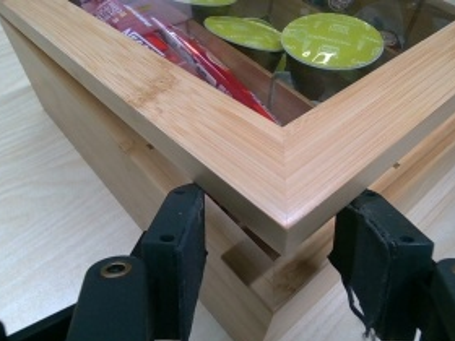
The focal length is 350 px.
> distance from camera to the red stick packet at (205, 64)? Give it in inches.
About 7.0 inches.
